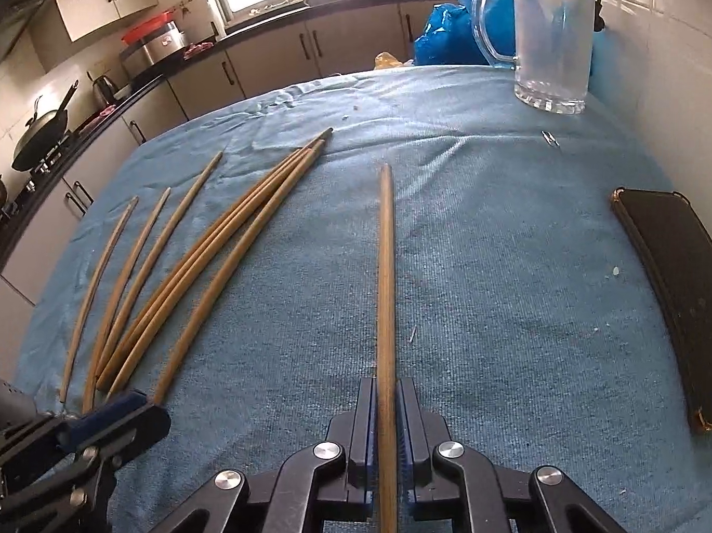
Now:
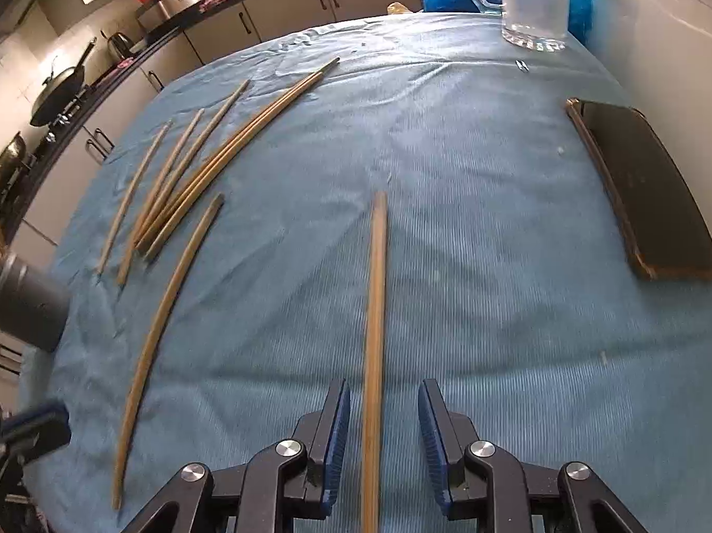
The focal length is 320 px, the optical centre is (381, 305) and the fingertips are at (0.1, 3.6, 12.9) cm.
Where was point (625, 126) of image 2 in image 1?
[677, 223]
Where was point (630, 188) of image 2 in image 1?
[692, 318]
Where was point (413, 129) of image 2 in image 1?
[435, 249]
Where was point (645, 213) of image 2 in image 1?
[706, 351]
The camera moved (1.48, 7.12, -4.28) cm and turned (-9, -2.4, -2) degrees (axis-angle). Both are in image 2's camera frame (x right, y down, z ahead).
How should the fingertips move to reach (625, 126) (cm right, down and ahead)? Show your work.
Same point in image 1: (677, 223)
Lens distortion: too large to triangulate
Depth ≈ 16.5 cm
Right of the camera ≈ 19.2 cm
Down from the camera ≈ -14.1 cm
From the fingertips = (right, down, depth) − fingertips = (19.2, -14.1, 16.5) − (0.1, 3.6, 12.9) = (19.1, -17.7, 3.6) cm
Between the fingers? no
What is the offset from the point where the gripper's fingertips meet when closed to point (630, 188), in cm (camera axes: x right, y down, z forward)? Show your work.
Same point in image 1: (692, 318)
Lens distortion: too large to triangulate
Depth ≈ 14.6 cm
Right of the camera ≈ 15.7 cm
Down from the camera ≈ -7.4 cm
From the fingertips = (right, down, depth) − fingertips = (15.7, -7.4, 14.6) − (0.1, 3.6, 12.9) = (15.6, -11.0, 1.7) cm
Between the fingers? no
